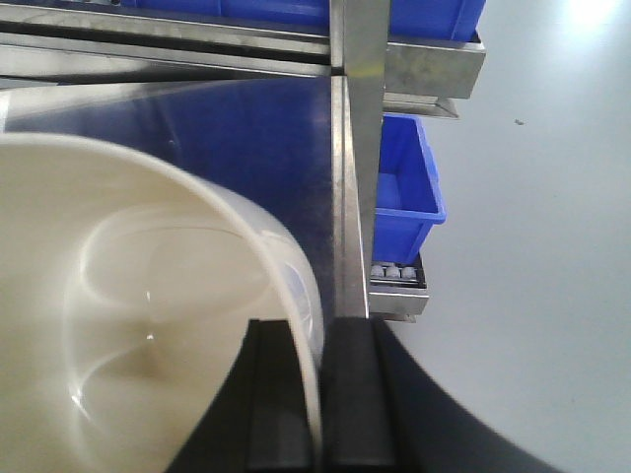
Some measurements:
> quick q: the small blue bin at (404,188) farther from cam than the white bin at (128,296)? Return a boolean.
true
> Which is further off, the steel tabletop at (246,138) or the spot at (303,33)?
Looks like the spot at (303,33).
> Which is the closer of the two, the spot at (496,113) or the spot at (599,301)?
It's the spot at (599,301).
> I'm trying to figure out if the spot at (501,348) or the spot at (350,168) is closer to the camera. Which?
The closer one is the spot at (350,168).
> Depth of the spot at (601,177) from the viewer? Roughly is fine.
The depth is 1653 millimetres.
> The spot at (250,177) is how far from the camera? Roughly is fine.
That's 447 millimetres.
